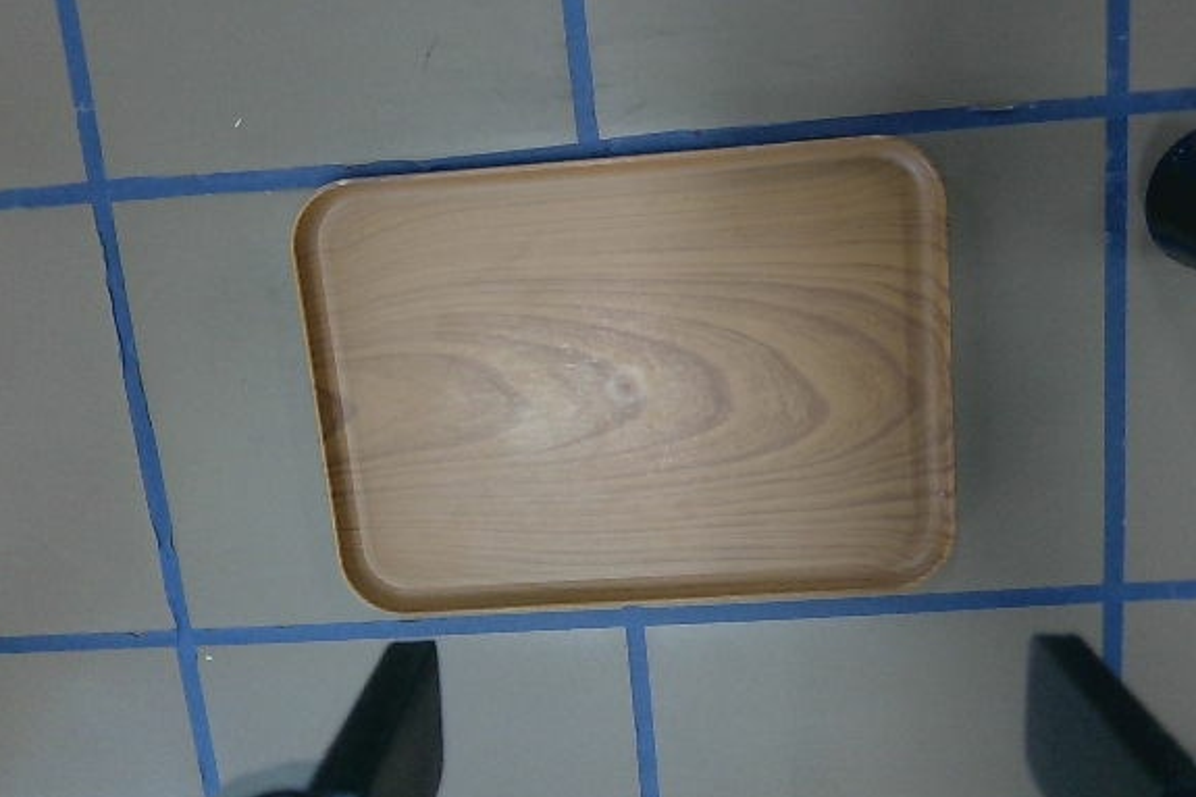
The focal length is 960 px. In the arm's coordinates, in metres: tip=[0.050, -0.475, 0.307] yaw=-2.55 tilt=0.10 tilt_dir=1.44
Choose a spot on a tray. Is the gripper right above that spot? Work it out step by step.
Tray: at (635, 379)
Where the gripper would land: (721, 319)
Gap right in the image ≈ -0.041 m
Gap up in the image ≈ -0.031 m
Image right, in the arm's axes = (cos(yaw), sin(yaw)) = (cos(-2.55), sin(-2.55)) = (-0.830, -0.558)
Image up, in the arm's axes = (-sin(yaw), cos(yaw)) = (0.558, -0.830)
Move = gap right * image right + gap up * image up = -0.041 * (-0.830, -0.558) + (-0.031) * (0.558, -0.830) = (0.017, 0.049) m
New position = tip + move = (0.050, -0.475) + (0.017, 0.049) = (0.067, -0.426) m
Length of the move = sqrt(0.017^2 + 0.049^2) = 0.052 m
Lined up (within 0.02 m)? 0.052 >= 0.02, so no
